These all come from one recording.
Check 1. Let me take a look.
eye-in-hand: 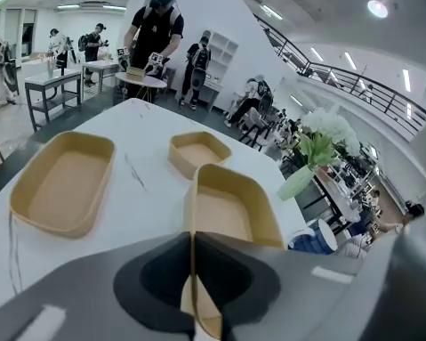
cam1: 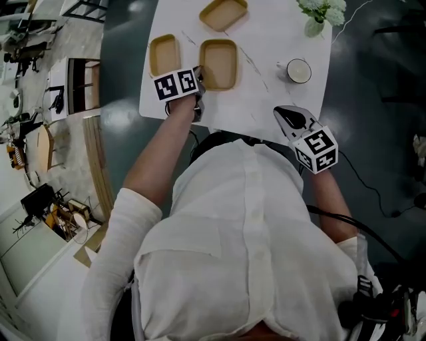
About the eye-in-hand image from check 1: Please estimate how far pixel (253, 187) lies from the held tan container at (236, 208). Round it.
Between pixel (253, 187) and the held tan container at (236, 208), the distance is 4 centimeters.
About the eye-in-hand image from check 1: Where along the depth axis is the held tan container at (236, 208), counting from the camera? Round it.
Along the camera's viewing axis, the held tan container at (236, 208) is 19 centimeters out.
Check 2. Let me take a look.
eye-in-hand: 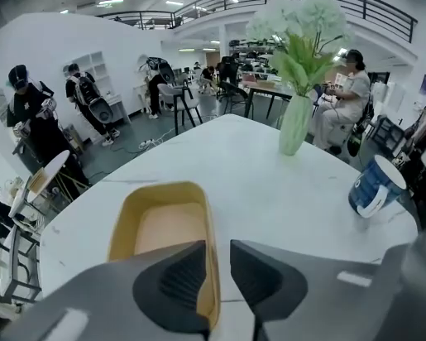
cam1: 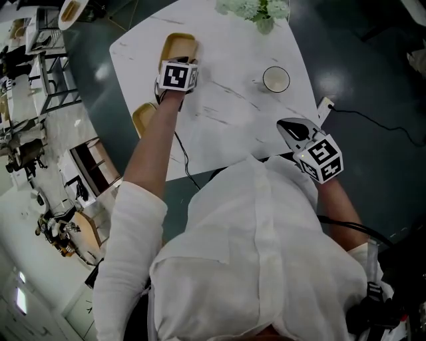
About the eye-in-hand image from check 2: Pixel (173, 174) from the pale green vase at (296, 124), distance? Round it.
distance from pixel (173, 174) to the pale green vase at (296, 124) is roughly 25 centimeters
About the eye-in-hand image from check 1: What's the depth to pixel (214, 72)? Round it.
Pixel (214, 72) sits 319 centimeters from the camera.
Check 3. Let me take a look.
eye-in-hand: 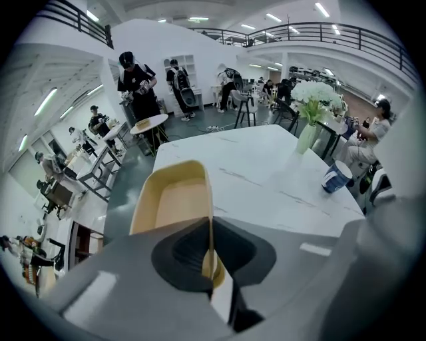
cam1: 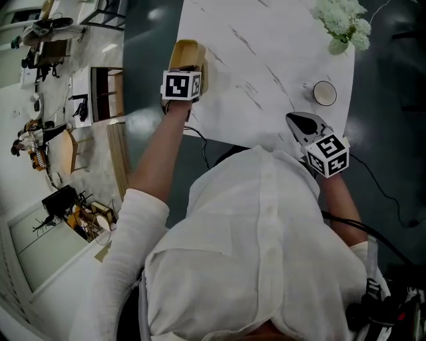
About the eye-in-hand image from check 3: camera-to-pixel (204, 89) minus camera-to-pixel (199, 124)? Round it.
The extra depth of pixel (204, 89) over pixel (199, 124) is 61 centimeters.
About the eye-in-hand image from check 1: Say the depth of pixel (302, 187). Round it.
The camera's distance to pixel (302, 187) comes out to 38 centimeters.
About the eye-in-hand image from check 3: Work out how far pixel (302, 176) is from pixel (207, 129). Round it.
Straight-line distance, pixel (302, 176) to pixel (207, 129): 221 centimeters.
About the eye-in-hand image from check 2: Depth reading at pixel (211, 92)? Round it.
The z-distance from the camera to pixel (211, 92) is 366 centimeters.
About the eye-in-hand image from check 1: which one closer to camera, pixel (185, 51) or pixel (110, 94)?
Between pixel (110, 94) and pixel (185, 51), the nearer to the camera turns out to be pixel (110, 94).
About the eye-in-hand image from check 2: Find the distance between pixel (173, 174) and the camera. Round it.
The distance from the camera to pixel (173, 174) is 24 centimeters.
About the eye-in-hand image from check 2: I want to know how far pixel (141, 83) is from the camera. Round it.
The camera's distance to pixel (141, 83) comes out to 287 centimeters.
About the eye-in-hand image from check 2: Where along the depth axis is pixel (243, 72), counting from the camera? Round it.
The distance between the lens and pixel (243, 72) is 351 centimeters.
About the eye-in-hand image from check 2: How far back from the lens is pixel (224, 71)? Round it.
The photo places pixel (224, 71) at a depth of 277 centimeters.
